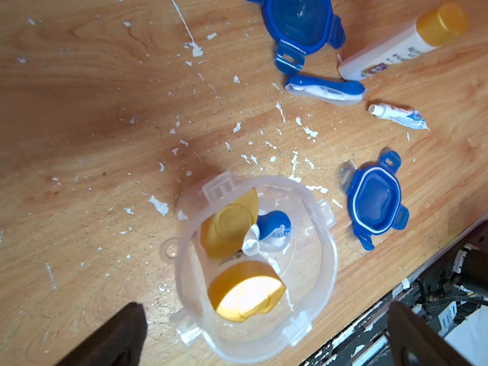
From the wrist camera, does the packed bottles at (245,297) show up left or right of the gripper? left
Give the depth of the packed bottles at (245,297) relative to the camera. (Unit: centimeters) Round it. Leave out the unit. 13
Along the tool's pointing axis, how far past the tip is the packed tube at (251,246) in centimeters? Round it. Leave out the unit. 4
